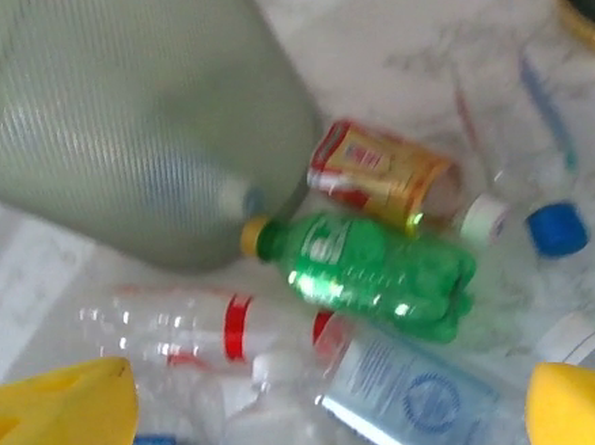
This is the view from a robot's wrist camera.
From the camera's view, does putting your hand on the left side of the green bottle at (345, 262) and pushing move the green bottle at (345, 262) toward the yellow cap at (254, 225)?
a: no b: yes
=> a
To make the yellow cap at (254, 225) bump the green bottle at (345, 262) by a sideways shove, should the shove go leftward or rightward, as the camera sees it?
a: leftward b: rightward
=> b
